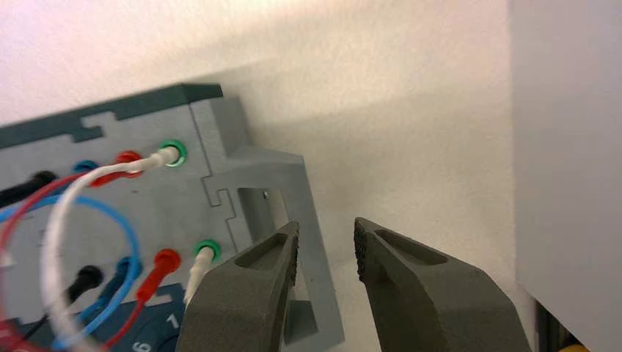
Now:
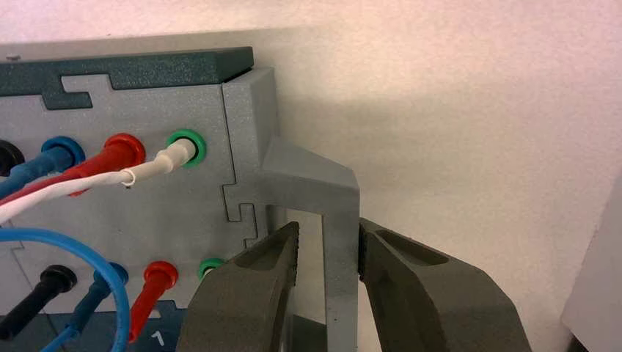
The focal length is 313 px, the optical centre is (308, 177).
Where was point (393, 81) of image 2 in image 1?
[332, 97]
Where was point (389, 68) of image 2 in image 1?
[327, 88]
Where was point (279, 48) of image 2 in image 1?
[244, 85]
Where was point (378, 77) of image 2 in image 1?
[319, 96]
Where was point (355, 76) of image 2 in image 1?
[303, 97]
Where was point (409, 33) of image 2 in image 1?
[336, 61]
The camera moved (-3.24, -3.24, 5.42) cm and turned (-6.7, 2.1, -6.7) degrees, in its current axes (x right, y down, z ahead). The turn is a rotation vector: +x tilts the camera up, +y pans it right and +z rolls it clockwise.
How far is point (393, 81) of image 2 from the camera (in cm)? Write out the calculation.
Match in image 1: (332, 97)
Lens distortion: small
With the camera's turn undone = (332, 97) rotated by (6.7, -2.1, 6.7) degrees = (333, 60)
Parallax in x = 333 - 393 = -60 px
Pixels from centre = 333 - 308 = 25 px
Depth = (focal length × move right - pixels from centre × move ahead) / parallax = (313 × (-3.24) - 25 × 5.42) / (-60) = (-1014.12 - 135.5) / (-60) = -1149.62 / (-60) = 19.2 cm
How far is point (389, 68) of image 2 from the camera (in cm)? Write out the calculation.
Match in image 1: (327, 88)
Lens distortion: small
With the camera's turn undone = (327, 88) rotated by (6.7, -2.1, 6.7) degrees = (329, 50)
Parallax in x = 329 - 389 = -60 px
Pixels from centre = 329 - 308 = 21 px
Depth = (focal length × move right - pixels from centre × move ahead) / parallax = (313 × (-3.24) - 21 × 5.42) / (-60) = (-1014.12 - 113.82) / (-60) = -1127.94 / (-60) = 18.8 cm
